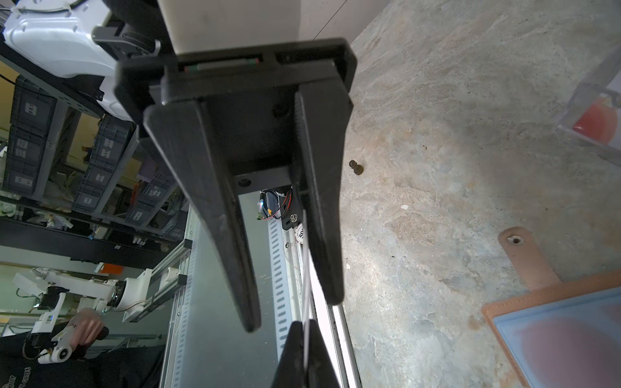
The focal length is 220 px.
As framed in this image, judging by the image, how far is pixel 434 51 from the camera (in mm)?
349

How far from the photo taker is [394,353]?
24.6 centimetres

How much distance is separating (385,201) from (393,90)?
194 mm

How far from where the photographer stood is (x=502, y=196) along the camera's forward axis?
228mm

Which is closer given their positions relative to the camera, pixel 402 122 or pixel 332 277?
pixel 332 277

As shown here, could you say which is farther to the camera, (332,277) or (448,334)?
(448,334)

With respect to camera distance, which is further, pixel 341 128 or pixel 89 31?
pixel 89 31

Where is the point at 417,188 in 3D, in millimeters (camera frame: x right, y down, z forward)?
(156, -21, 292)

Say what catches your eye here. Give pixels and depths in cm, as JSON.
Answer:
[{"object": "tan card holder", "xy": [554, 335], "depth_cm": 17.5}]

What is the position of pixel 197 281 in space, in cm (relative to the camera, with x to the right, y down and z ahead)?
(-29.6, 20.1, 62.6)

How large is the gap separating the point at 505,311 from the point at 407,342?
0.096 meters

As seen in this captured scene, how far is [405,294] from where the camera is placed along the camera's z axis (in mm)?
259

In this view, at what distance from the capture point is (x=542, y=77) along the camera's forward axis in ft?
0.787

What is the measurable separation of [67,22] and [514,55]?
0.468 m

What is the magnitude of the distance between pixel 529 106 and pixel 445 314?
23.1 cm

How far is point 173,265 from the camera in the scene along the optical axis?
2.577ft

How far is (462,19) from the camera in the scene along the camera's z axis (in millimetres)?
334

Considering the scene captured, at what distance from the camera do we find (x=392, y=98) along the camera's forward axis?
1.229ft
